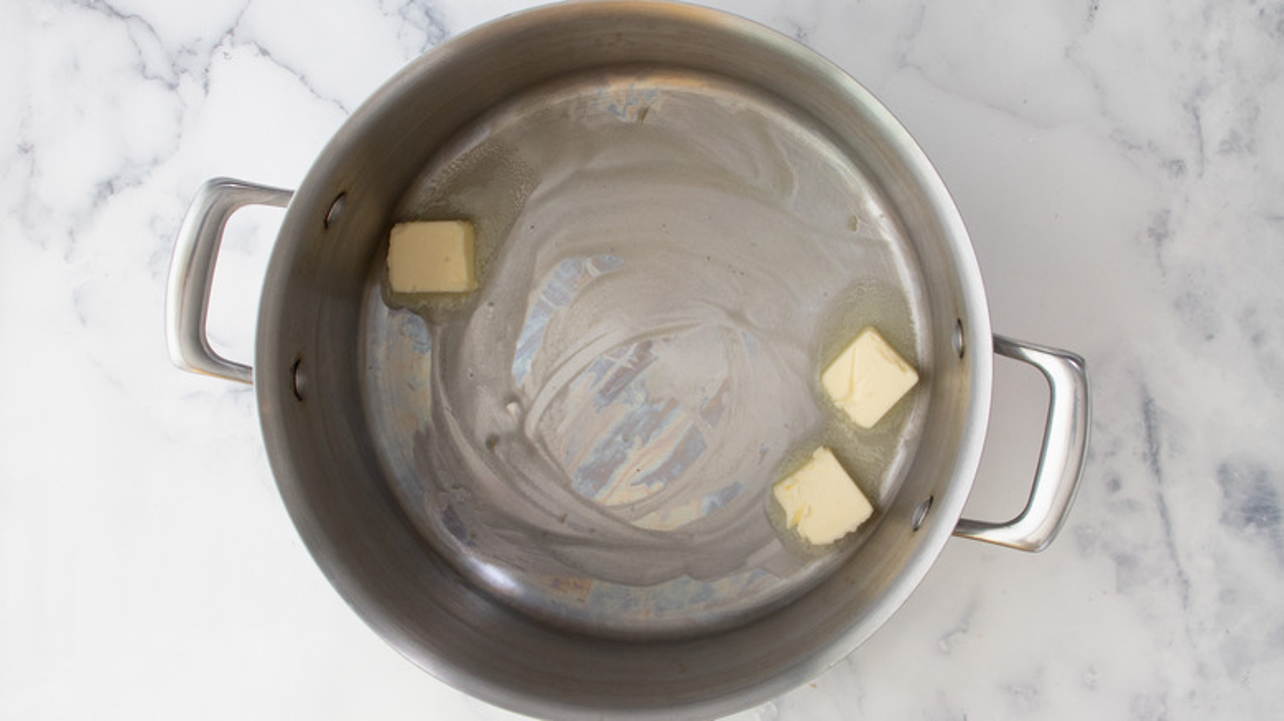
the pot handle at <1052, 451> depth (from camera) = 383 millimeters
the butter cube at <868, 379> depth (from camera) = 439 millimeters
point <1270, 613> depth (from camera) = 452 millimeters
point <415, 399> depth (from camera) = 474 millimeters
